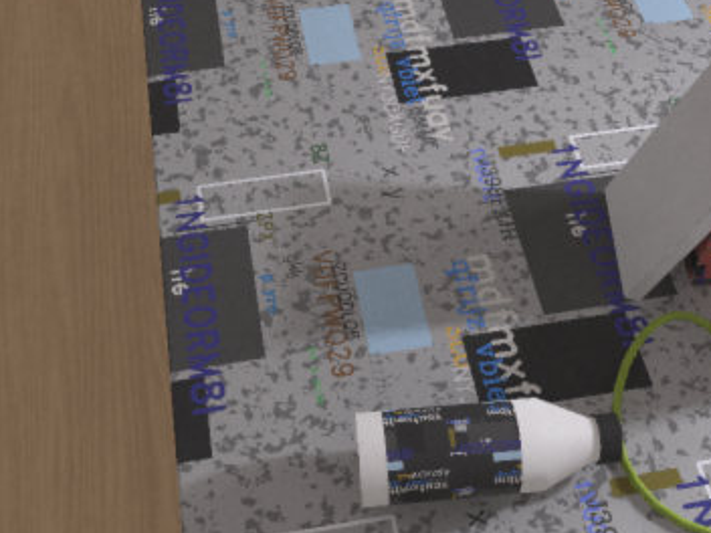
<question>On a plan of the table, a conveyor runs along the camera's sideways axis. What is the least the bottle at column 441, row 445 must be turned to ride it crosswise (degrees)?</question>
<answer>88°</answer>
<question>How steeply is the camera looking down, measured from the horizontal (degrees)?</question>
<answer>52°</answer>
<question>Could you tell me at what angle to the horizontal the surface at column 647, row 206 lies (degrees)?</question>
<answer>68°</answer>
